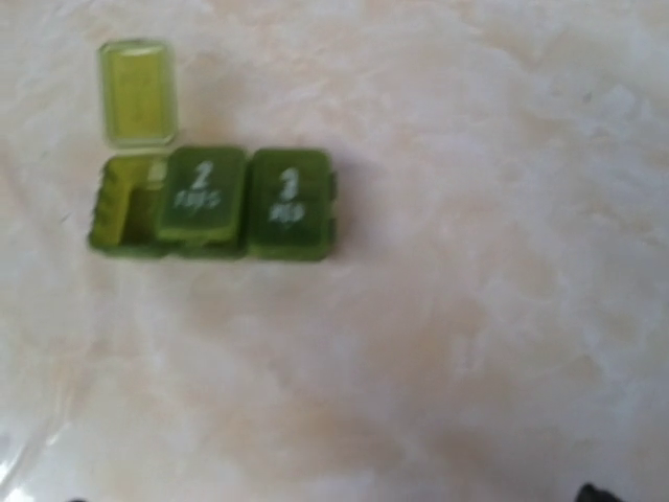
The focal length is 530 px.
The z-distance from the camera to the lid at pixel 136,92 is 0.189 meters.
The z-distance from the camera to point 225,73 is 0.232 meters.
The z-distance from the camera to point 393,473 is 0.172 meters.
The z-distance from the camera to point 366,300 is 0.193 meters.
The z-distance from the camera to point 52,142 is 0.225 meters.
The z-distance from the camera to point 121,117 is 0.192 meters.
